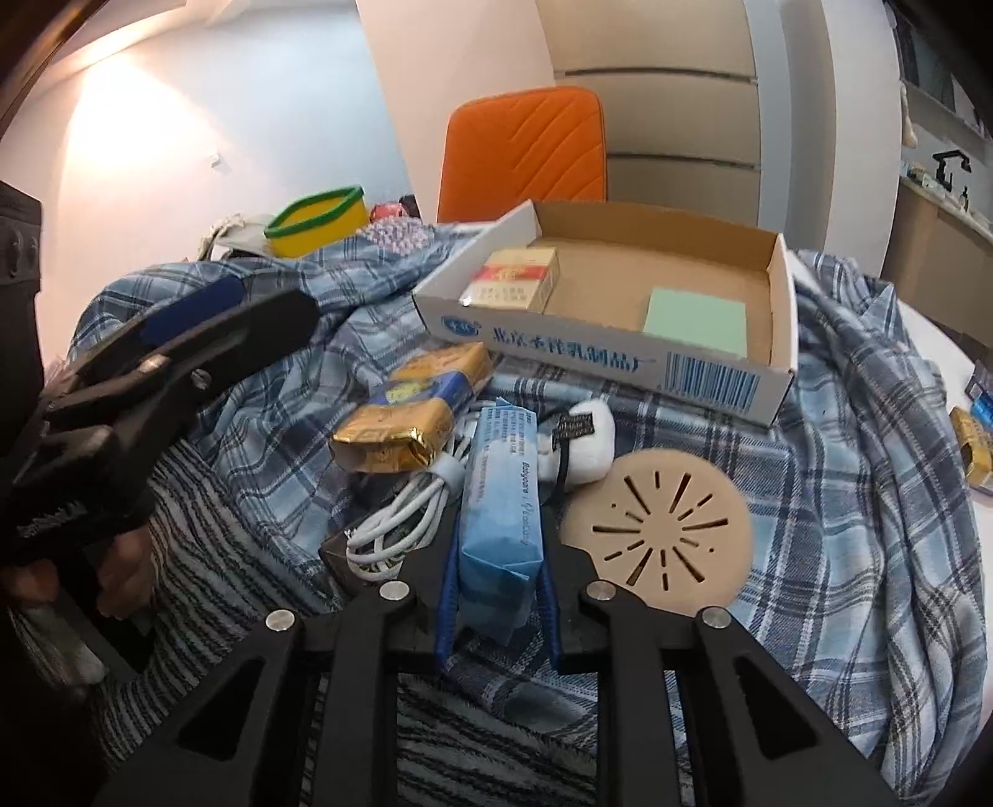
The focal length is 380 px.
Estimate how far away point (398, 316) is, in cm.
31.3
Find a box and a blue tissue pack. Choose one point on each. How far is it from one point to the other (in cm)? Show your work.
Box: pixel (619, 250), depth ≈ 30.3 cm
Blue tissue pack: pixel (501, 553), depth ≈ 9.0 cm
Gap across the image ≈ 21.2 cm
Depth gap = 30.3 − 9.0 = 21.3 cm
Distance = √(gap across the image² + depth gap²) = √(21.2² + 21.3²) = 30.1 cm
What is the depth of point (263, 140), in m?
1.729
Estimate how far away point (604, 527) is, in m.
0.137
